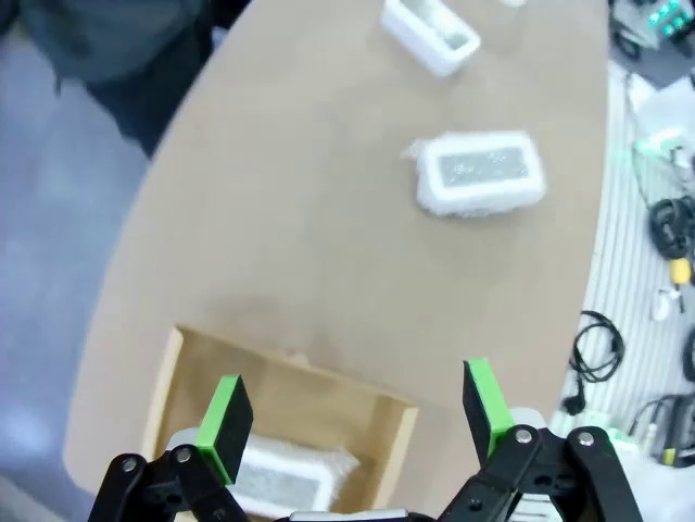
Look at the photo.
Please tell me the depth of point (604, 75) as seen from the camera. In centimeters, please. 55.8 centimetres.
Please tell me the depth of point (133, 494) as seen from the camera. In centimeters, please. 7.8 centimetres.
Please tell me the depth of point (85, 253) as seen from the camera. In centimeters, please. 125.6 centimetres.
Please tell me the depth of point (498, 444) as seen from the camera. In centimeters, please. 9.3 centimetres.
Please tell me the depth of point (303, 236) as seen from the camera. In centimeters, please. 44.8 centimetres.
